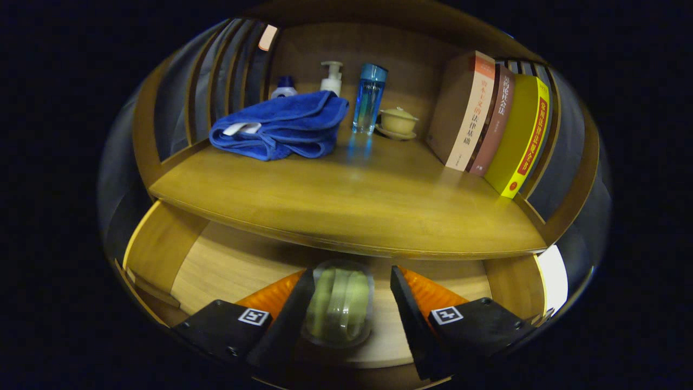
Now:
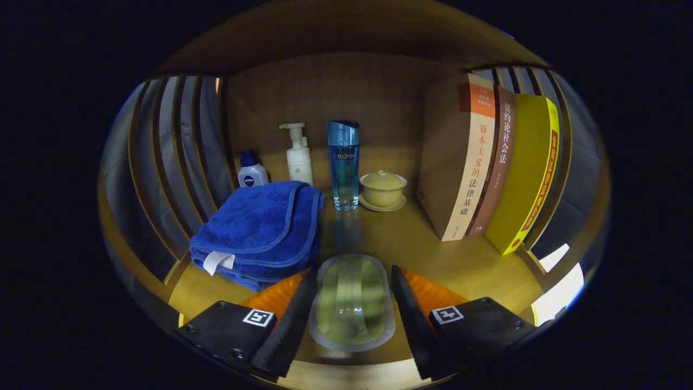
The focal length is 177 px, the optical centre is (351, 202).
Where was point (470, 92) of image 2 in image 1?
[475, 59]
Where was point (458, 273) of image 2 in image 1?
[460, 186]
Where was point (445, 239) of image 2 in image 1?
[448, 165]
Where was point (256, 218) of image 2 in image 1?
[293, 101]
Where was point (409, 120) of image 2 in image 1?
[429, 80]
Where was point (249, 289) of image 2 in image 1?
[259, 158]
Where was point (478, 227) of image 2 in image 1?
[479, 167]
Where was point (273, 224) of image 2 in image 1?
[307, 104]
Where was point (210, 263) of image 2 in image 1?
[233, 127]
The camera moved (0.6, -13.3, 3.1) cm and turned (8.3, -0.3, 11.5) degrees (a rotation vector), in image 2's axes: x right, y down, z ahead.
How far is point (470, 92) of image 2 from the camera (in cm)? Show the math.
Same point in image 1: (475, 59)
Lens distortion: too large to triangulate
Depth by eye ~ 13.3 cm
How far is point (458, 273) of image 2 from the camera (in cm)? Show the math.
Same point in image 1: (460, 186)
Lens distortion: too large to triangulate
Depth by eye ~ 18.8 cm
